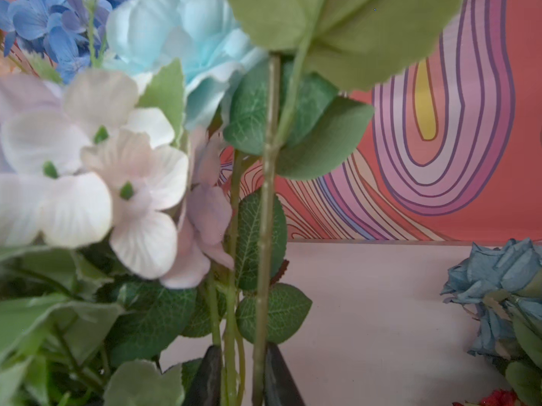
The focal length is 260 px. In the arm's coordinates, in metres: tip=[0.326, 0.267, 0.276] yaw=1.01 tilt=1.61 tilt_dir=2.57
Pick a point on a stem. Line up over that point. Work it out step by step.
Stem: pixel (260, 393)
Where the gripper would land: (238, 356)
Offset right in the image ≈ 0.006 m
Offset up in the image ≈ -0.010 m
Image right, in the arm's axes = (cos(yaw), sin(yaw)) = (cos(1.01), sin(1.01)) = (0.532, 0.847)
Image up, in the arm's axes = (-sin(yaw), cos(yaw)) = (-0.847, 0.532)
Move = offset right · image right + offset up · image up = 0.006 · (0.532, 0.847) + (-0.010) · (-0.847, 0.532) = (0.012, 0.000) m
Target = tip + move = (0.326, 0.267) + (0.012, 0.000) = (0.338, 0.267) m
Length of the move = √(0.012² + 0.000²) = 0.012 m
Lined up before moving (within 0.02 m)? 0.012 < 0.02, so yes
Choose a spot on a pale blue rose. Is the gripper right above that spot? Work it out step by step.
Pale blue rose: pixel (176, 20)
Where the gripper would land: (238, 356)
Offset right in the image ≈ 0.010 m, ignoring height (the point only appears left of the landing spot because of the viewpoint)
Offset up in the image ≈ 0.045 m
Image right, in the arm's axes = (cos(yaw), sin(yaw)) = (cos(1.01), sin(1.01)) = (0.532, 0.847)
Image up, in the arm's axes = (-sin(yaw), cos(yaw)) = (-0.847, 0.532)
Move = offset right · image right + offset up · image up = 0.010 · (0.532, 0.847) + 0.045 · (-0.847, 0.532) = (-0.033, 0.032) m
Target = tip + move = (0.326, 0.267) + (-0.033, 0.032) = (0.293, 0.299) m
Length of the move = √((-0.033)² + 0.032²) = 0.046 m
Lined up (within 0.02 m)? 0.046 ≥ 0.02, so no
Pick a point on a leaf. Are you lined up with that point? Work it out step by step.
Leaf: pixel (290, 304)
Where the gripper would land: (238, 356)
Offset right in the image ≈ 0.023 m
Offset up in the image ≈ 0.033 m
Image right, in the arm's axes = (cos(yaw), sin(yaw)) = (cos(1.01), sin(1.01)) = (0.532, 0.847)
Image up, in the arm's axes = (-sin(yaw), cos(yaw)) = (-0.847, 0.532)
Move = offset right · image right + offset up · image up = 0.023 · (0.532, 0.847) + 0.033 · (-0.847, 0.532) = (-0.016, 0.037) m
Target = tip + move = (0.326, 0.267) + (-0.016, 0.037) = (0.310, 0.304) m
Length of the move = √((-0.016)² + 0.037²) = 0.040 m
Lined up (within 0.02 m)? 0.040 ≥ 0.02, so no
